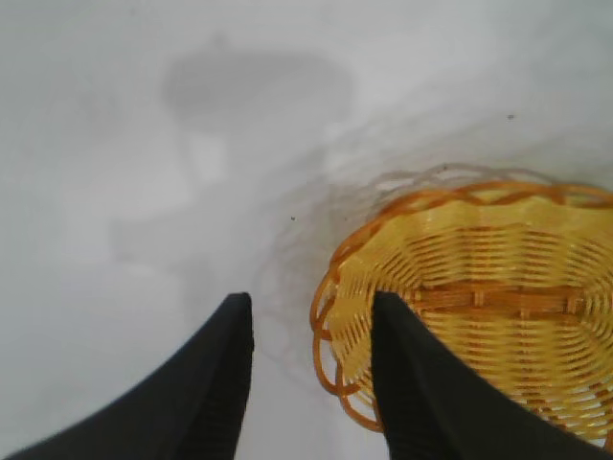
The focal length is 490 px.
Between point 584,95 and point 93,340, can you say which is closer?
point 584,95

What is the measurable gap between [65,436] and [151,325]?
7.58 inches

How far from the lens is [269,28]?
0.223m

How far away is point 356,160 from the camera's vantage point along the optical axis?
22.9 cm

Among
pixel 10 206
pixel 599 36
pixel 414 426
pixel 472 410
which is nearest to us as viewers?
pixel 472 410

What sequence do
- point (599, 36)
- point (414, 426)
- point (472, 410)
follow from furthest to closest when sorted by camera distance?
point (599, 36) > point (414, 426) > point (472, 410)

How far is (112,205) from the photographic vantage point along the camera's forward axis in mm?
240

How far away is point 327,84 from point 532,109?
9.2cm

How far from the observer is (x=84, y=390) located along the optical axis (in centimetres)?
25.5

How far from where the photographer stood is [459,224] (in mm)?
214

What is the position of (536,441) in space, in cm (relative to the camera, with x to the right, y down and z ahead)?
(3.0, 3.0, 6.6)

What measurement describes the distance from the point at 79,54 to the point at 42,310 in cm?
12.6

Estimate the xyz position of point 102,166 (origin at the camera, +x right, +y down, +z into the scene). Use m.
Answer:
(-0.100, -0.024, 0.237)

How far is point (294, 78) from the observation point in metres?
0.226

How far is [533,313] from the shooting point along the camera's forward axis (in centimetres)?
22.3

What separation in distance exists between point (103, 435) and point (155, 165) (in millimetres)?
186

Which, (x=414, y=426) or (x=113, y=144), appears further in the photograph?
(x=113, y=144)

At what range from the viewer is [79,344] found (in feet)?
0.825

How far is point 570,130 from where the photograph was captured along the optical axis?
8.73 inches

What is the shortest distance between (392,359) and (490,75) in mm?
156

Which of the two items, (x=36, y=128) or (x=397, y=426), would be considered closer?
(x=397, y=426)

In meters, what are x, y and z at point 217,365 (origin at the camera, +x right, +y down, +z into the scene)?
(-0.016, 0.026, 0.086)

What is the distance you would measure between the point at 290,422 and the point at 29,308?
5.64 inches
